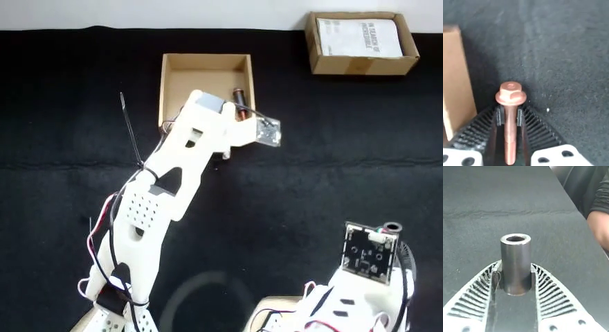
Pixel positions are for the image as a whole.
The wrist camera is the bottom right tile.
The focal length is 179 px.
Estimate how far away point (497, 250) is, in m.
0.329
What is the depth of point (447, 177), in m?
0.365
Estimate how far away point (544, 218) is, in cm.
45.4
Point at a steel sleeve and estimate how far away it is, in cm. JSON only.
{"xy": [515, 263], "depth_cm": 11.6}
